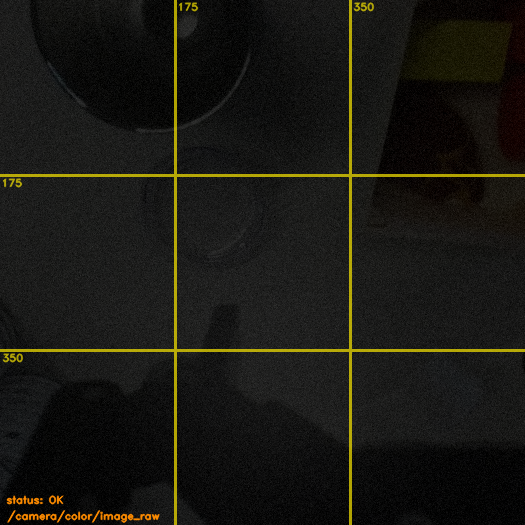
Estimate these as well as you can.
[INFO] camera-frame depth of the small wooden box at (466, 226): 31.0cm
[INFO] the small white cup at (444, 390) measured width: 5.9cm
